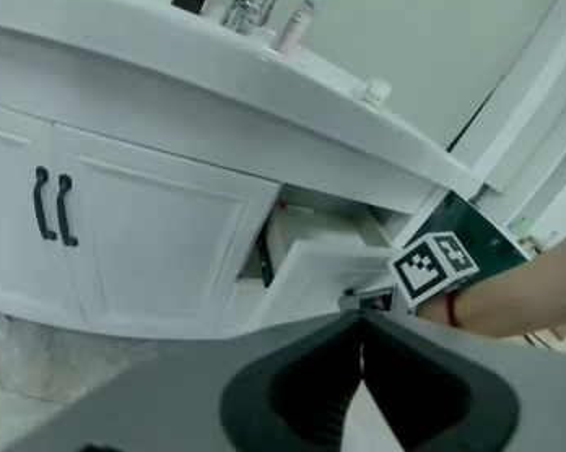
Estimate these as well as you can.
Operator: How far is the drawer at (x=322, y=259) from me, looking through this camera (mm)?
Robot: The depth is 310 mm.
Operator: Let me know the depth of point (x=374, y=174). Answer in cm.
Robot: The depth is 35.3 cm.
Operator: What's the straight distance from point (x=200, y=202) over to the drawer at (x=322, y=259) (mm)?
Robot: About 176 mm apart.
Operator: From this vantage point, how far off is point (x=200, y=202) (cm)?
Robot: Looks like 33.6 cm.
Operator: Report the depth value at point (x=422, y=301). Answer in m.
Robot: 0.243 m, roughly.
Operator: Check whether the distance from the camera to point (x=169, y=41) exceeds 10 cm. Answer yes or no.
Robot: yes
